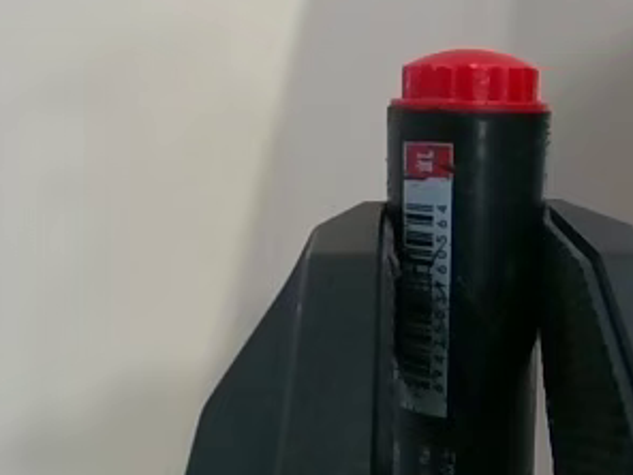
Check: the point at column 336, row 407 nearer than 4 cm to camera? True or false? Answer: False
From the camera, how far is the point at column 597, row 311 (cm)? No need to be exact. Number only. Answer: 7
If I drew a straight line from the point at column 336, row 407 to the point at column 563, row 319, how long would it be (cm)? No need to be exact. Number only. Answer: 3
So how far away from us is the point at column 306, row 332 in this picture (cm)? No need to be exact. Number only. Answer: 7
How far into the scene is the point at column 563, row 319, counting from the camera (cm)? No need to be exact. Number only. Answer: 8
Compute the depth of the point at column 356, row 349 in camera coordinates. (Unit: cm) No need to be exact. Number only. Answer: 7
How far is the point at column 539, row 215 from where the picture was taken (cm)? No need to be exact. Number only. Answer: 9
I'd like the distance from the camera to the point at column 516, row 450. (Unit: cm) No need to be exact. Number only. Answer: 9
